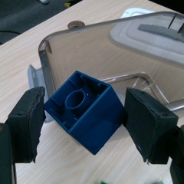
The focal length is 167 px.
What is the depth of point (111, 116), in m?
0.093
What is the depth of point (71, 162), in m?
0.270
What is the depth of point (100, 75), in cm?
36.7
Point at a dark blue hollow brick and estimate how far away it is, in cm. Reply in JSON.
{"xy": [85, 110], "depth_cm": 9.3}
